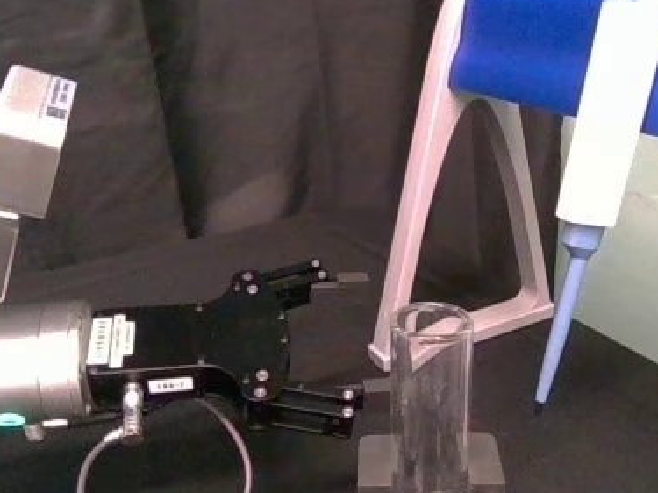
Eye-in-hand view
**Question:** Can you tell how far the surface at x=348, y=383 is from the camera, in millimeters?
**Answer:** 512

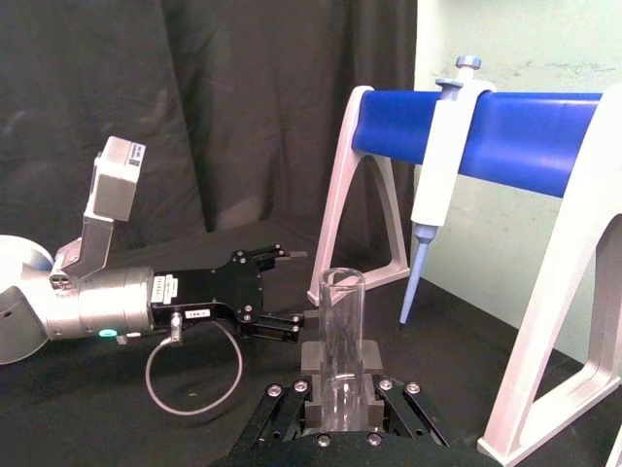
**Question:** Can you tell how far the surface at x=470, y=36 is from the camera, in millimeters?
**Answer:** 714

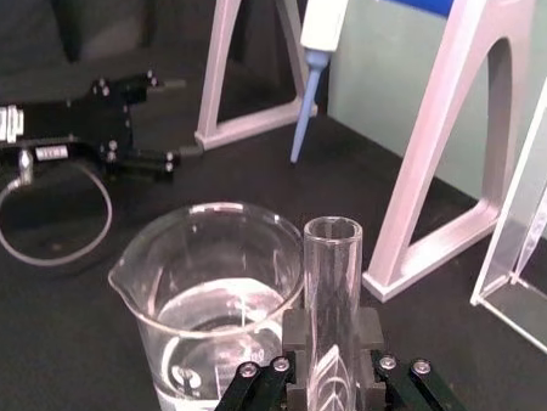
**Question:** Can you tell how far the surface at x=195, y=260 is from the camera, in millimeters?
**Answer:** 295

